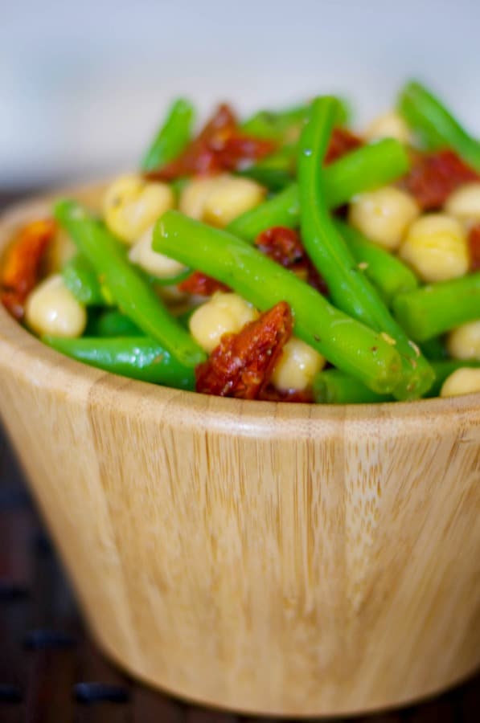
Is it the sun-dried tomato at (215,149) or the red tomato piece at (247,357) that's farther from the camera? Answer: The sun-dried tomato
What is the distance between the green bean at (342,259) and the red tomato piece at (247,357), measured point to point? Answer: About 2.8 centimeters
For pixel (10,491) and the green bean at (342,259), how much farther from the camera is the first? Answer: About 8.7 centimeters
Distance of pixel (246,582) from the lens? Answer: About 25.6 centimeters
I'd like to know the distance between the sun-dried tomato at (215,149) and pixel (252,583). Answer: About 10.3 centimeters
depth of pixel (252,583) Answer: About 25.6 centimeters
